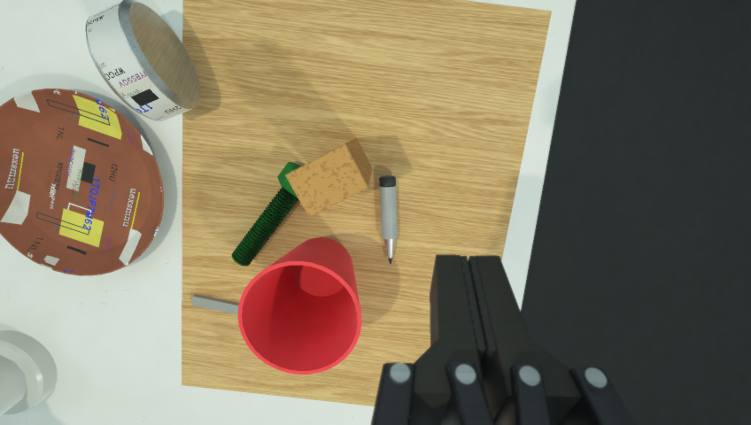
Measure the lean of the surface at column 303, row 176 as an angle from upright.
90°.
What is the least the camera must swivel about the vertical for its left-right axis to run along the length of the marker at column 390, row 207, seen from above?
88°.
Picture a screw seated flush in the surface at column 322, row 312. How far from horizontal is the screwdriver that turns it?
8°.
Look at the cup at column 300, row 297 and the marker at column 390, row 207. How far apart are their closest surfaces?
3.4 centimetres.
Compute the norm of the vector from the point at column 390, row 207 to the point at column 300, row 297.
12.4 centimetres.
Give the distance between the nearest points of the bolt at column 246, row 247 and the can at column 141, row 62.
8.7 centimetres.
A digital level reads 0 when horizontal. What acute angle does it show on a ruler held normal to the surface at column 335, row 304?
8°.
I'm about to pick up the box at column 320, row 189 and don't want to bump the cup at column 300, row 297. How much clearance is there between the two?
3.6 centimetres.
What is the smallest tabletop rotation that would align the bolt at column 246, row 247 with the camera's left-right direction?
52°.
